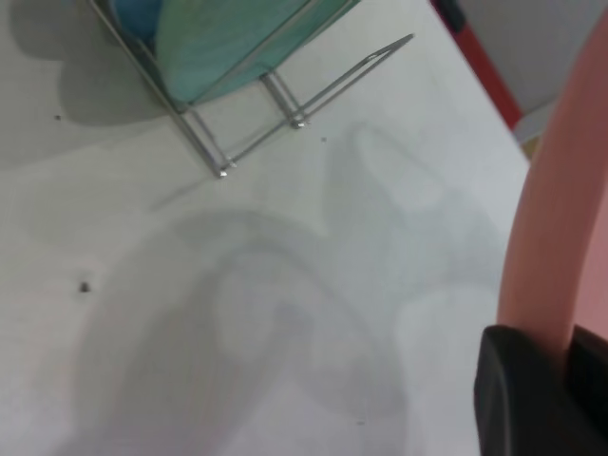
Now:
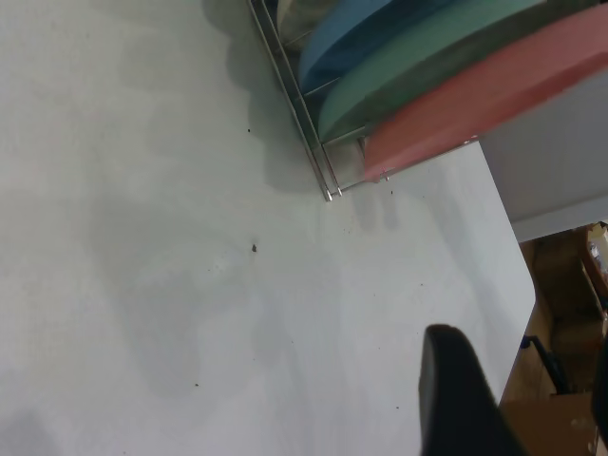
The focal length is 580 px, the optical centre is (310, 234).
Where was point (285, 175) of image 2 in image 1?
[138, 162]
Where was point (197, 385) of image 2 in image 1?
out of view
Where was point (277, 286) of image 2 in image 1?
[141, 325]
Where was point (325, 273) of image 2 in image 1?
[225, 279]
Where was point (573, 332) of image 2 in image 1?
out of view
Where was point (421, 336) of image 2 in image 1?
[392, 314]
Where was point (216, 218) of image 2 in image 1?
[9, 261]
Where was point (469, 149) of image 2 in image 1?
[437, 53]
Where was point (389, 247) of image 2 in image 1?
[329, 212]
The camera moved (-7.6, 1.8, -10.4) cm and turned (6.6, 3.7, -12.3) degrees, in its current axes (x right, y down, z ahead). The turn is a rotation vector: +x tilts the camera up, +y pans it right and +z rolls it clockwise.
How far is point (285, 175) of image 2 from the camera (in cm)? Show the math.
In image 1: (138, 162)
Lens distortion: small
With the camera's turn undone = (138, 162) rotated by (-6.6, -3.7, 12.3) degrees = (111, 189)
Shift in x = 111 - 285 = -174 px
Pixels from centre = 111 - 310 = -199 px
Depth = (focal length * move right - pixels from centre * move ahead) / shift = (580 * (-7.6) - (-199) * (-10.4)) / (-174) = (-4408 - 2069.6) / (-174) = -6477.6 / (-174) = 37.2 cm
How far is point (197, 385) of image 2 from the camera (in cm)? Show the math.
In image 1: out of view, so can't triangulate
Estimated depth ~ 27.1 cm
